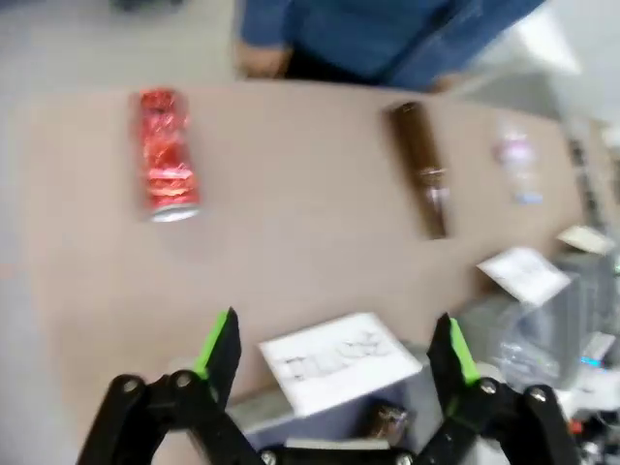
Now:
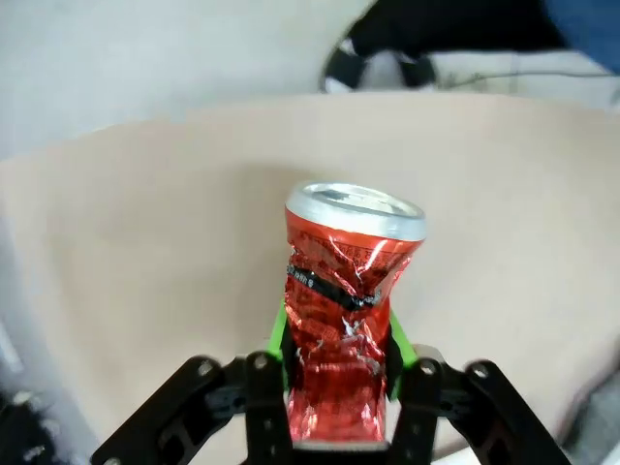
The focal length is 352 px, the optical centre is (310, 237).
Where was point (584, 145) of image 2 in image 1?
[351, 107]
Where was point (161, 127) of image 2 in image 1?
[107, 93]
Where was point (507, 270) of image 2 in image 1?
[300, 175]
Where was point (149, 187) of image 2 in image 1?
[97, 117]
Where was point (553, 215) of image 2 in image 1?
[331, 145]
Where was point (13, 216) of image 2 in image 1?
[24, 130]
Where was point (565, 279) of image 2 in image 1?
[362, 192]
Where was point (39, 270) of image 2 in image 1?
[29, 158]
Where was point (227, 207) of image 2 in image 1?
[131, 127]
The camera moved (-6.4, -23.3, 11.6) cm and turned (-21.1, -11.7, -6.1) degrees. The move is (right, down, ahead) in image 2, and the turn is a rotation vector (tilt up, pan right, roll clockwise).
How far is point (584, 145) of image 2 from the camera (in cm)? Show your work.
Same point in image 1: (351, 107)
Lens distortion: too large to triangulate
Estimated depth ≈ 21.9 cm
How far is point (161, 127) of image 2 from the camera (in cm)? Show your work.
Same point in image 1: (107, 93)
Lens distortion: too large to triangulate
Estimated depth ≈ 15.7 cm
